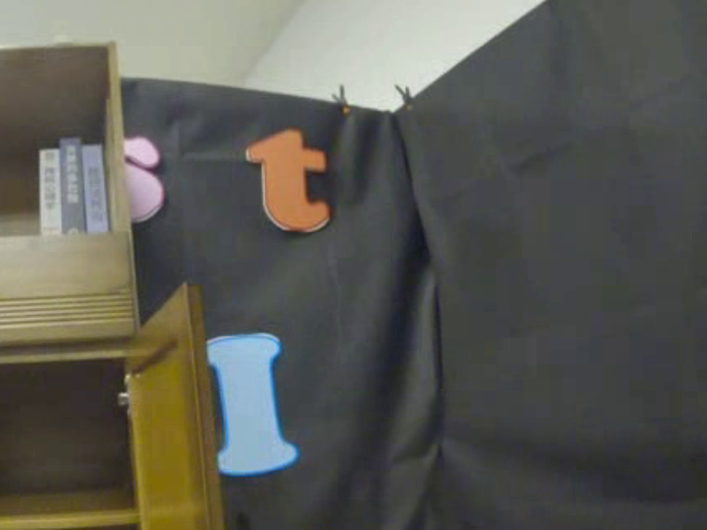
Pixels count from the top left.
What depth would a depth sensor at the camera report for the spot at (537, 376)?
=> roughly 0.949 m
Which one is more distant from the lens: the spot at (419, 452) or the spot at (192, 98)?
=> the spot at (192, 98)
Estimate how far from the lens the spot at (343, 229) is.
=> roughly 1.134 m
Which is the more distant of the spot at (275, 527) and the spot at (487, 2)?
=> the spot at (487, 2)
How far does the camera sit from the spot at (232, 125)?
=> roughly 1.176 m
